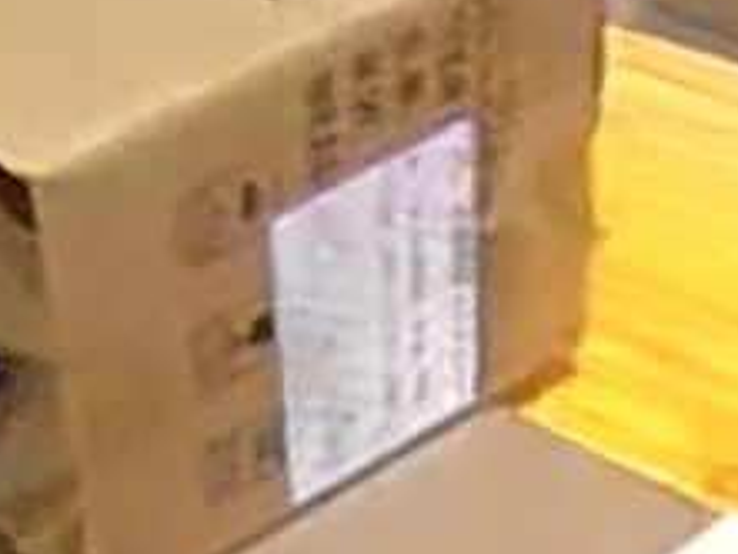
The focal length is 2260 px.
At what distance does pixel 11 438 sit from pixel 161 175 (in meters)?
0.234

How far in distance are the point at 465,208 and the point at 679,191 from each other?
23.8 cm

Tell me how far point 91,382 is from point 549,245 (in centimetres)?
24.0

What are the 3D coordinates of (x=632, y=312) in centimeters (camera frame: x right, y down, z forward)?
(12.5, 1.7, 107.8)

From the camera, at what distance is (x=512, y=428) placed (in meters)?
0.990

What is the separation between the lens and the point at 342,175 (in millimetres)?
883

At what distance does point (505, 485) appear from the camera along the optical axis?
38.47 inches

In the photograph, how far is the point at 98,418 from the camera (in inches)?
33.96

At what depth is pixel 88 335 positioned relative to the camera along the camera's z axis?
832 millimetres

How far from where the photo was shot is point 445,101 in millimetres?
899

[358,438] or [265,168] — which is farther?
[358,438]

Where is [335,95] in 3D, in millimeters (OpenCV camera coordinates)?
(-13, -69, 859)

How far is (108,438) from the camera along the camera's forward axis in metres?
0.873

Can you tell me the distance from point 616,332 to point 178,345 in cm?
27.0

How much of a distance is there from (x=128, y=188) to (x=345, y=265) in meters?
0.126

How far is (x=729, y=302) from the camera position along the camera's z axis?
108.6 centimetres

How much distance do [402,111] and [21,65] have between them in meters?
0.154

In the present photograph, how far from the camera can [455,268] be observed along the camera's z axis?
95.5cm

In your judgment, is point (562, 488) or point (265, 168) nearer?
point (265, 168)

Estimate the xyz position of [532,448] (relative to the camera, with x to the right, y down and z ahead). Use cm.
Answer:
(7.1, 7.5, 98.4)
